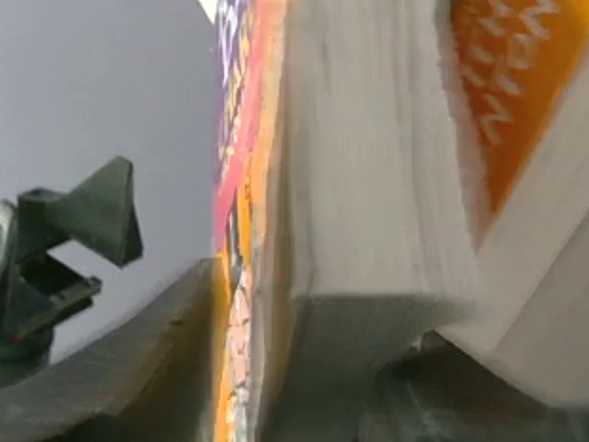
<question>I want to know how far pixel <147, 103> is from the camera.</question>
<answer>roughly 790 millimetres</answer>
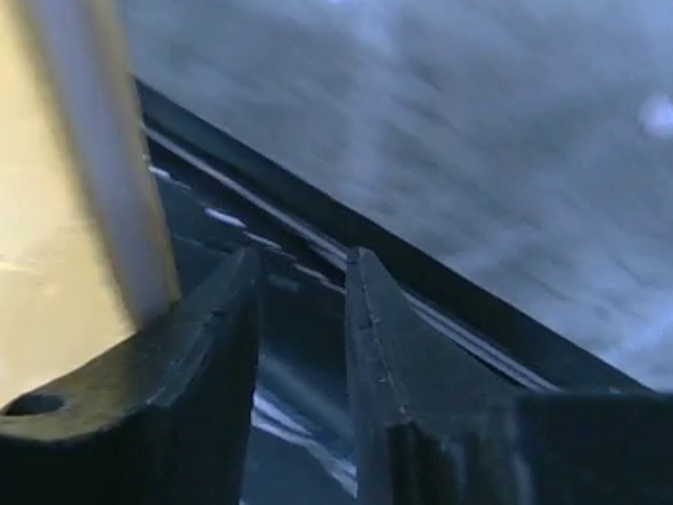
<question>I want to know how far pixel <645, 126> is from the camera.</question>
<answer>roughly 200 millimetres</answer>
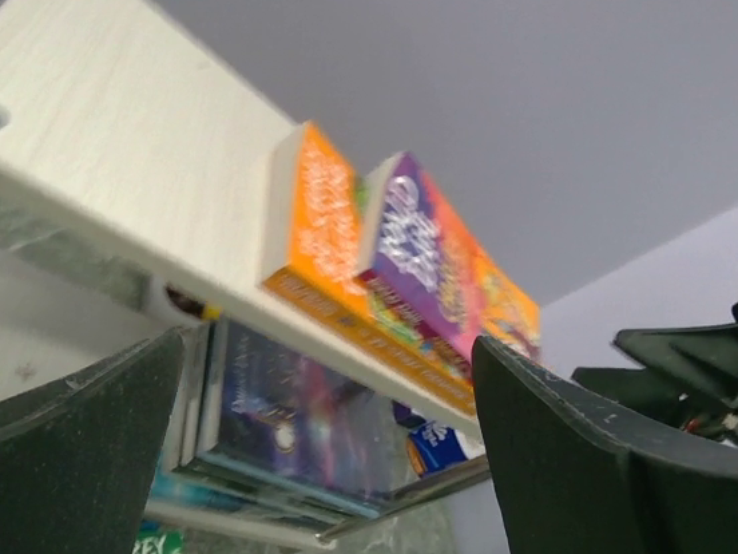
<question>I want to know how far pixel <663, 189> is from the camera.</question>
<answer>roughly 818 millimetres</answer>
